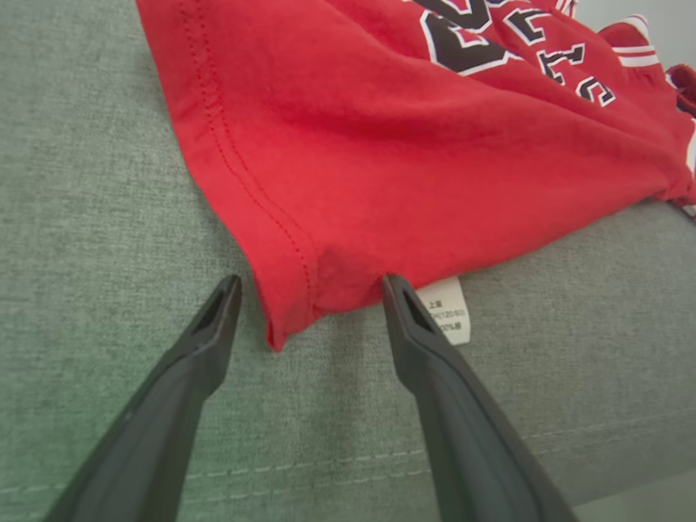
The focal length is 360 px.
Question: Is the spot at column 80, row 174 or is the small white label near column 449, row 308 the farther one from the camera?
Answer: The small white label near column 449, row 308.

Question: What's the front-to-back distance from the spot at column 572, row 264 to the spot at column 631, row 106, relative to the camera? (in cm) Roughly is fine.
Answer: About 8 centimetres.

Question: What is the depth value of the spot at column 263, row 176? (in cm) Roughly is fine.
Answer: About 12 centimetres.

